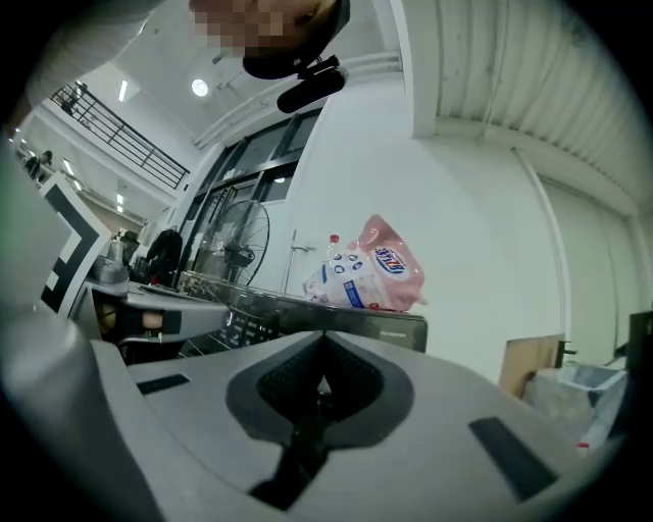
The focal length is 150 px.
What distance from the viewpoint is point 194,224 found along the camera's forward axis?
239.8 centimetres

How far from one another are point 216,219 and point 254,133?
2702 millimetres

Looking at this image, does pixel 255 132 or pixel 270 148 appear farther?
pixel 255 132

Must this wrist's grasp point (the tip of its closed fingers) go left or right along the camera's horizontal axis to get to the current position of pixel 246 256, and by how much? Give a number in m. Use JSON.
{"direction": "left", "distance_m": 0.567}

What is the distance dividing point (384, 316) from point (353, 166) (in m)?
1.332

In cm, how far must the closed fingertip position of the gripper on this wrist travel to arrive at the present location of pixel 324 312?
6.8

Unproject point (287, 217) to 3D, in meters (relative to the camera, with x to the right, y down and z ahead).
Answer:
(-0.339, -0.339, 1.240)

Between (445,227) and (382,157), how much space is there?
77.4cm

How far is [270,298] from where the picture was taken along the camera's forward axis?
19.7cm

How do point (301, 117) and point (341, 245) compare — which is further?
point (301, 117)

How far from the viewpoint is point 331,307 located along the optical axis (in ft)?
0.573

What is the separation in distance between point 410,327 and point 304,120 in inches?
151.49

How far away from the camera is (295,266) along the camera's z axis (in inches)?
42.19

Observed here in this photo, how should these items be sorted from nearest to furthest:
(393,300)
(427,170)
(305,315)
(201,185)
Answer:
(305,315)
(393,300)
(427,170)
(201,185)

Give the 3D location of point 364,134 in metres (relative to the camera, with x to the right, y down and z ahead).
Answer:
(0.370, -1.243, 1.270)

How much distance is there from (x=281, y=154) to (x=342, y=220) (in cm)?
212.9

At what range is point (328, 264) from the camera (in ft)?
1.000

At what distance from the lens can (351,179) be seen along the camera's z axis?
1144 millimetres

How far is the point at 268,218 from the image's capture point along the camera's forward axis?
1.766 meters

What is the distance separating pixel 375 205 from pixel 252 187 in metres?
2.057

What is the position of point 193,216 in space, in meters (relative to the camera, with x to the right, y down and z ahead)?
(-2.969, -0.920, 2.700)

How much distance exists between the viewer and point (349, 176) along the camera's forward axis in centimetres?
116.0

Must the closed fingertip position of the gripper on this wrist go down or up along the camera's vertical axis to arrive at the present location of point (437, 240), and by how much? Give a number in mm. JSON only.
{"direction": "up", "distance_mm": 162}

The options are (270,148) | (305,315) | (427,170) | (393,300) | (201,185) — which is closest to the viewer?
(305,315)

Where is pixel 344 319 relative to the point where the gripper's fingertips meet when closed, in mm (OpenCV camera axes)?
(26, 16, 59)

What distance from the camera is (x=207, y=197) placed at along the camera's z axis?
2.553 meters

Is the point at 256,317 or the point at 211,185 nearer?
the point at 256,317
